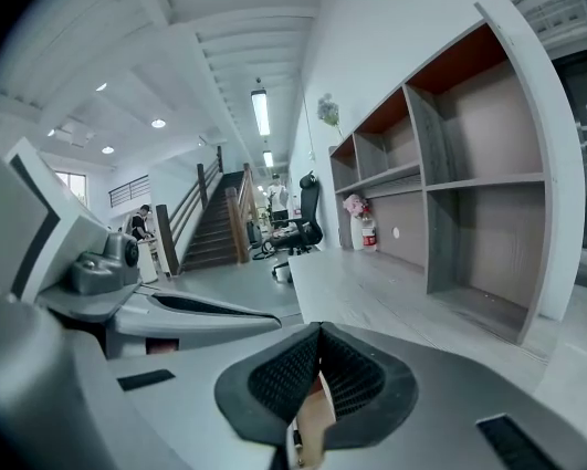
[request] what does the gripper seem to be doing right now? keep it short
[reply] hovering by the desk, maybe about to pick something up
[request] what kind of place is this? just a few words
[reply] an office or workshop with stairs
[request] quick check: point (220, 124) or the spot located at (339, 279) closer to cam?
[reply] The spot located at (339, 279) is in front.
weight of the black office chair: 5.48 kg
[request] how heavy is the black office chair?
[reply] 5.48 kg
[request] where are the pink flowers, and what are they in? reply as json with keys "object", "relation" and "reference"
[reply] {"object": "pink flowers", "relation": "in", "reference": "white vase"}
